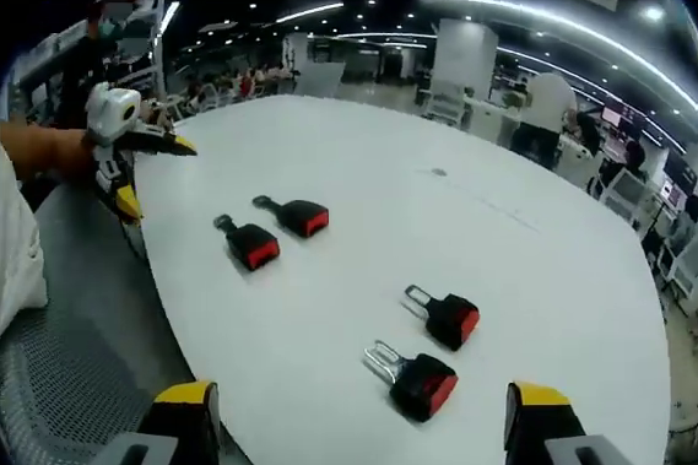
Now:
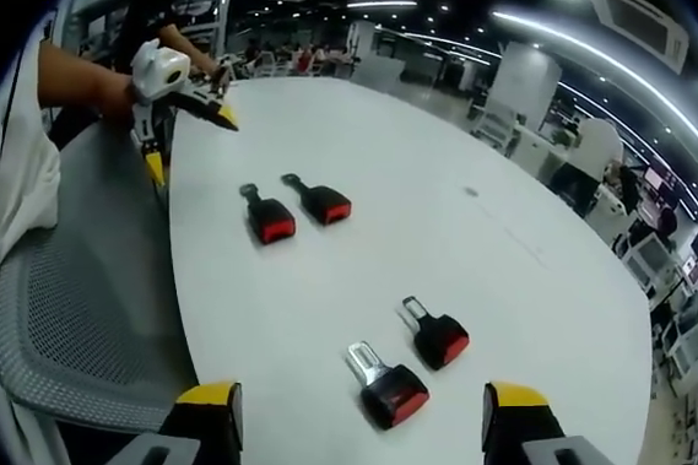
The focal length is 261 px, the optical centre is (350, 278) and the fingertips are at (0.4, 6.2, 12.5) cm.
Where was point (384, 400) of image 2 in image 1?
[416, 393]
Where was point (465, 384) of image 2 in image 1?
[485, 360]
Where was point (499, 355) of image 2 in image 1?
[512, 322]
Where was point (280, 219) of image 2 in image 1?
[262, 242]
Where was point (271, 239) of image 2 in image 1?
[258, 264]
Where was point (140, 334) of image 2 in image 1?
[145, 387]
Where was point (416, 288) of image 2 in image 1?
[414, 277]
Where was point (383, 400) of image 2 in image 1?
[414, 393]
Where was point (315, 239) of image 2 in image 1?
[301, 254]
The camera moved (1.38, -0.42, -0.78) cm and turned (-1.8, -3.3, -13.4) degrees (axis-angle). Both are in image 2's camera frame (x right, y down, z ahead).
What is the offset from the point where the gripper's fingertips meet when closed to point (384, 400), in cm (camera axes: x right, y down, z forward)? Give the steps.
In image 1: (416, 393)
Lens distortion: small
Corrected for the turn = (416, 393) rotated by (1.8, 3.3, 13.4) degrees = (403, 399)
Shift in x = 403 - 384 = 19 px
Pixels from centre = 403 - 350 = 53 px
Depth = (focal length · move right - pixels from centre · move ahead) / shift = (261 · 1.38 - 53 · (-0.78)) / 19 = (360.18 - (-41.34)) / 19 = 401.52 / 19 = 21.1 cm
Right of the camera ≈ 3.1 cm
Down from the camera ≈ 10.8 cm
Offset = (right, down, depth) - fingertips = (3.1, 10.8, 21.1) - (0.4, 6.2, 12.5) = (2.7, 4.6, 8.6) cm
Between the fingers? no
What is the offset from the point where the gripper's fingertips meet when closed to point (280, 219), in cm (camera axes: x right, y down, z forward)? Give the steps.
In image 1: (262, 242)
Lens distortion: small
Corrected for the turn = (262, 242) rotated by (1.8, 3.3, 13.4) degrees = (289, 217)
Shift in x = 289 - 280 = 9 px, too small to triangulate
Depth ≈ 32.6 cm
Right of the camera ≈ -9.2 cm
Down from the camera ≈ -7.7 cm
Offset = (right, down, depth) - fingertips = (-9.2, -7.7, 32.6) - (0.4, 6.2, 12.5) = (-9.6, -13.9, 20.1) cm
Between the fingers? no
